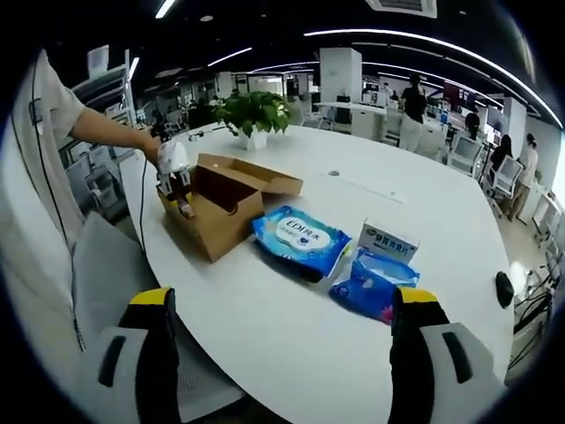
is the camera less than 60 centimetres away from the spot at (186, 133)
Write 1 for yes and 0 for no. 0
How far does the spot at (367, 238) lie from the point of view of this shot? The scene depth at the spot at (367, 238) is 33.2 centimetres.
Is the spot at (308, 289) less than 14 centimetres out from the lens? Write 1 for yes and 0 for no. 0
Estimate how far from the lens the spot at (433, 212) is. The depth of the spot at (433, 212) is 42.2 centimetres.
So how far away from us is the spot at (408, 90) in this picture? Along the camera's viewing axis, the spot at (408, 90) is 171.2 centimetres out.
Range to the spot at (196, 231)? The spot at (196, 231) is at a depth of 30.5 centimetres.
